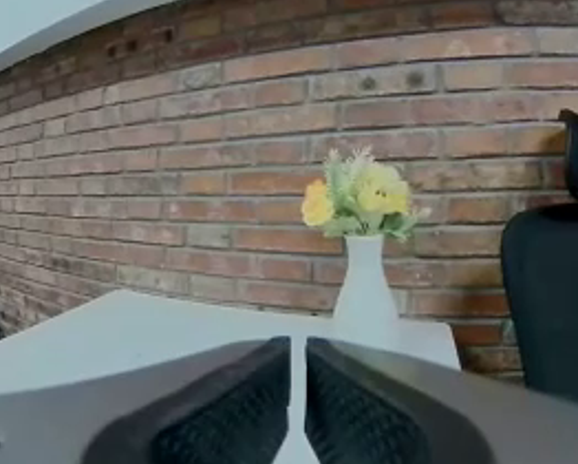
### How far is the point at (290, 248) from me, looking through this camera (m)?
0.681 metres

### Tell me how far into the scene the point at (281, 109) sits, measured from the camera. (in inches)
24.7 inches

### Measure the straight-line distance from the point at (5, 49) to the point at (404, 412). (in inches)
47.5 inches

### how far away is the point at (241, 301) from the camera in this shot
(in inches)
29.3 inches

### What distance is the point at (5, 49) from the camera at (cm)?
71.4 centimetres

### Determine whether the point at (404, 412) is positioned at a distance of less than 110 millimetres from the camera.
Yes

